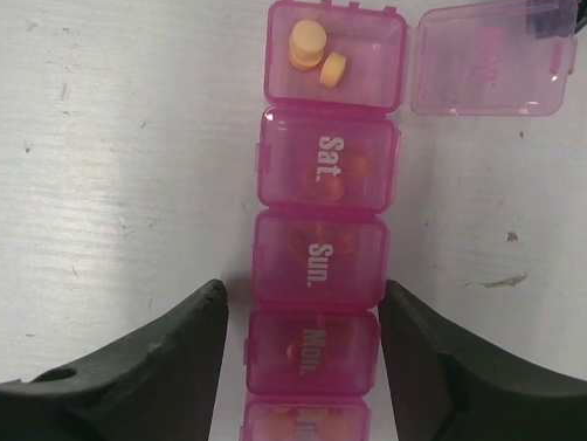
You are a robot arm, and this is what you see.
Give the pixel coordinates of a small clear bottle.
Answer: This photo doesn't show any small clear bottle.
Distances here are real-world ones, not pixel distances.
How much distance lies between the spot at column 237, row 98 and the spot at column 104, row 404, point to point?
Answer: About 0.105 metres.
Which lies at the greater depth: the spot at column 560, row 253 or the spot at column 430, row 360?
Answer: The spot at column 560, row 253.
